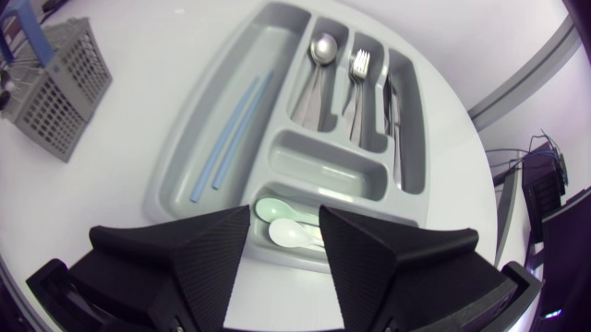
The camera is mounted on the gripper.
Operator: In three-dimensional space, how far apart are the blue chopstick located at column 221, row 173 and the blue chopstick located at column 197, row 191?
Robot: Roughly 30 mm.
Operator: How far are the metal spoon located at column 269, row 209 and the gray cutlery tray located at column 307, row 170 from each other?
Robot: Around 58 mm.
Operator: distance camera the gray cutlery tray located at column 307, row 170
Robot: 221 mm from the camera.
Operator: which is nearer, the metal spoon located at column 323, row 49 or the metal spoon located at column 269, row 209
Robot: The nearer one is the metal spoon located at column 269, row 209.
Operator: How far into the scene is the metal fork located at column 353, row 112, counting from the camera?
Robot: Approximately 274 mm.
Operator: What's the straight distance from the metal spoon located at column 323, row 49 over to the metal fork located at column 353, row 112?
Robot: It comes to 116 mm.
